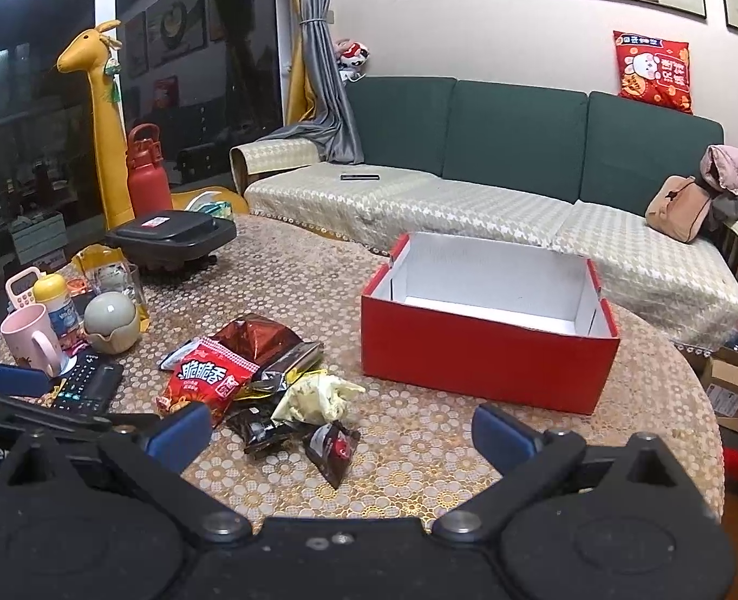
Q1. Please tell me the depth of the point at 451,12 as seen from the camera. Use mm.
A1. 1614 mm.

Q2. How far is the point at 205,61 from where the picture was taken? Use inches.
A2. 69.6 in.

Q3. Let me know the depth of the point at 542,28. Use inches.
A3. 55.7 in.

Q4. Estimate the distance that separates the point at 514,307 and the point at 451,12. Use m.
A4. 1.782 m.

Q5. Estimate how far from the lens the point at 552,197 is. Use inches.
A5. 60.4 in.

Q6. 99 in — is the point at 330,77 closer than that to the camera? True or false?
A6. True.

